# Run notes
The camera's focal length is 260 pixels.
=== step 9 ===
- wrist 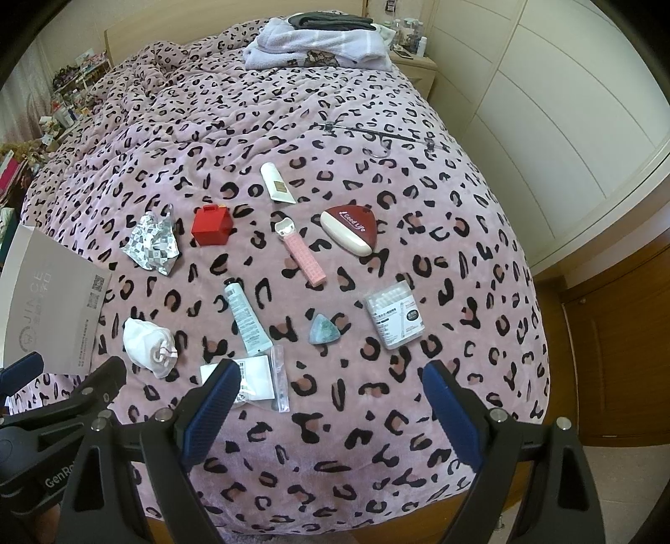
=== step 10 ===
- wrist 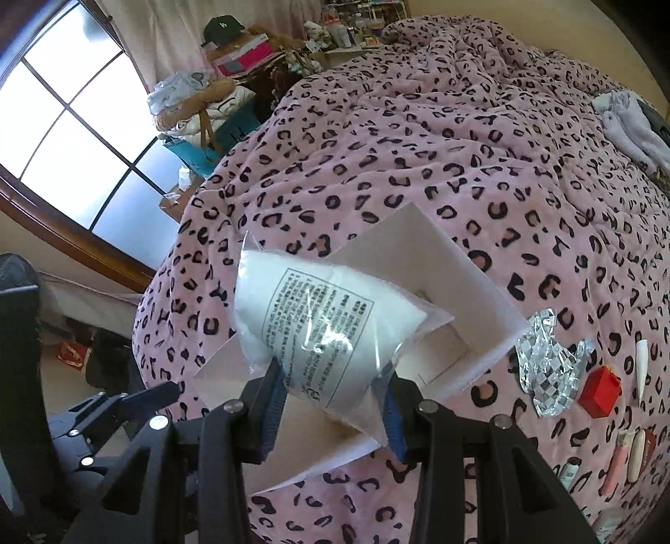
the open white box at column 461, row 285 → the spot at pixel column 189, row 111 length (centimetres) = 106.5
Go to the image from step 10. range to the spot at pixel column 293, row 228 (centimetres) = 43.1
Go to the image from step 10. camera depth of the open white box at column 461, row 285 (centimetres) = 11.8
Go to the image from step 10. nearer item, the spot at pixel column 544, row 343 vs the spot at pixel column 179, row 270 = spot at pixel column 544, row 343
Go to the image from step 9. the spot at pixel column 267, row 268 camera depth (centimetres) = 36.1
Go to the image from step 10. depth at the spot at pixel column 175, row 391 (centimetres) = 16.8
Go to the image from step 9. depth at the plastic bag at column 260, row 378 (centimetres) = 30.7
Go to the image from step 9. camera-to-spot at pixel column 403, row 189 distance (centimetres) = 41.9
